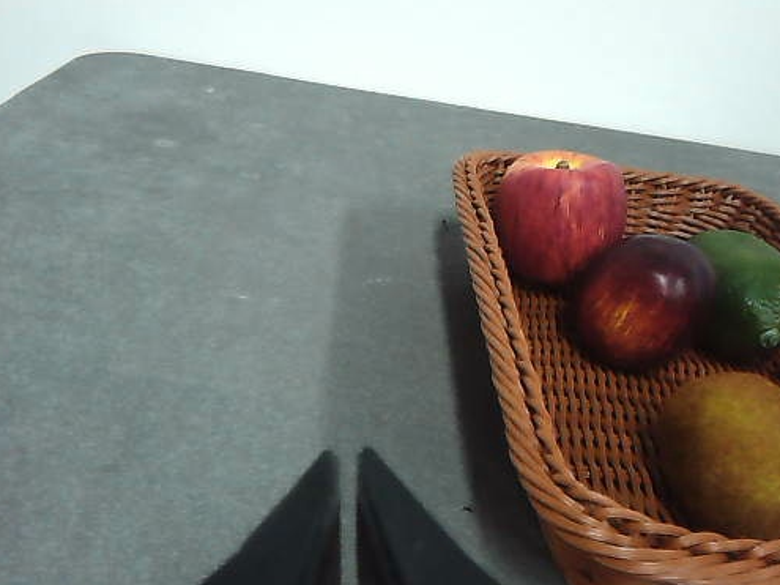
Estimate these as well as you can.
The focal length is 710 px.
> my fingertips and the rounded orange-brown fruit at pixel (752, 456): how far apart? No need to be exact.
8 inches
